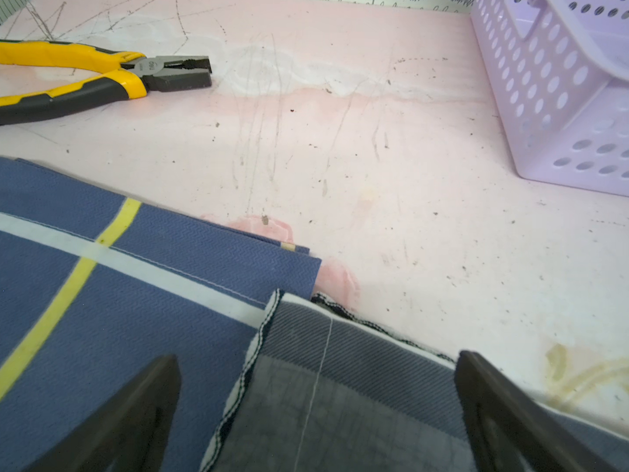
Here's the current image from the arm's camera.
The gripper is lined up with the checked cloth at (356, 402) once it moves 1 centimetre to the right and 3 centimetres down.
